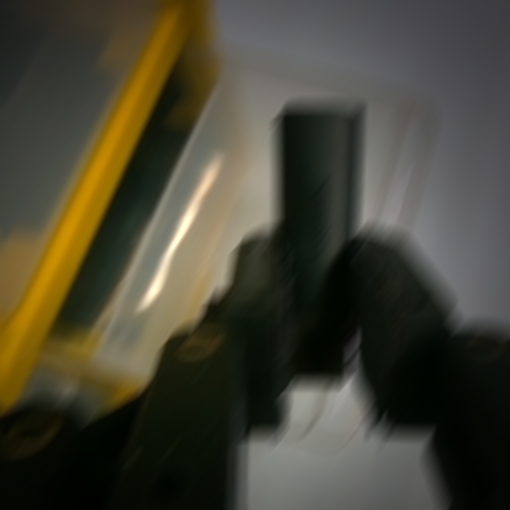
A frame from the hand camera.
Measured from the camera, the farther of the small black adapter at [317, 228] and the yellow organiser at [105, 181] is the yellow organiser.
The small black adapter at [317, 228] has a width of 1.4 cm.
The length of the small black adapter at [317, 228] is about 5.4 cm.
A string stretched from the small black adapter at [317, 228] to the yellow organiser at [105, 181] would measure 8.5 cm.
